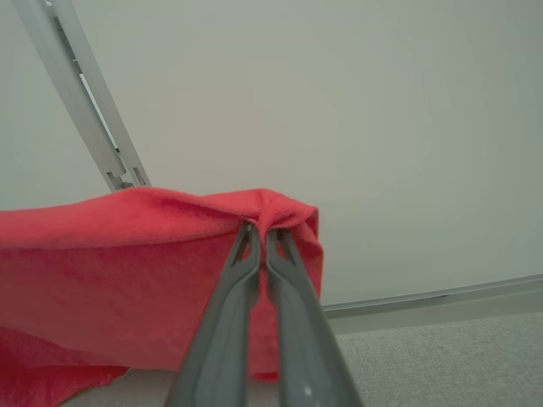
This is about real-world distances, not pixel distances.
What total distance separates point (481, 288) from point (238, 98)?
666 mm

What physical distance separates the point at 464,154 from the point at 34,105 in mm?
721

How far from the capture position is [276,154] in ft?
1.559

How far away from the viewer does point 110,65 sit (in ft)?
1.305

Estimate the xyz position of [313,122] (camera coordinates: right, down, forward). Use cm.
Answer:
(6.7, -13.0, 45.3)

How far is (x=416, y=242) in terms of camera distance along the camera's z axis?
581 mm

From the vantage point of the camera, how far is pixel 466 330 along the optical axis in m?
0.315

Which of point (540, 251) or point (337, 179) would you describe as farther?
point (540, 251)

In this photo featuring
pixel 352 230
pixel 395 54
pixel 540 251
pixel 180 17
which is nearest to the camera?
pixel 180 17

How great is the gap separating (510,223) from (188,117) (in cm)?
64.3

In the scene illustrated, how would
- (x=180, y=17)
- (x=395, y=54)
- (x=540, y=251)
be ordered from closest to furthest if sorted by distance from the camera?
(x=180, y=17), (x=395, y=54), (x=540, y=251)

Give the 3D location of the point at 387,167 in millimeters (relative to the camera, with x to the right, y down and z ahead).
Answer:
(201, -62, 498)

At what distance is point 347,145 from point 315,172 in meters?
0.068

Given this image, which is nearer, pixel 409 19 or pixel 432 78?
pixel 409 19

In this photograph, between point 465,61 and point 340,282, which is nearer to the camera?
point 465,61

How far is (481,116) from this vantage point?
46.4cm

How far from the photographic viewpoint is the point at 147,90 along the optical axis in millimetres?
416

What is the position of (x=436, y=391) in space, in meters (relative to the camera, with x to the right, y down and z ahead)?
(0.149, 0.170, 0.256)

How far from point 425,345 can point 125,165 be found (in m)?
0.502

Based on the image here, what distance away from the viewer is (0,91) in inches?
15.81

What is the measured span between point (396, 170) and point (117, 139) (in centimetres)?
48.2

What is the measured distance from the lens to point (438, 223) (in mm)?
560

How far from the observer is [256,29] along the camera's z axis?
0.388 metres
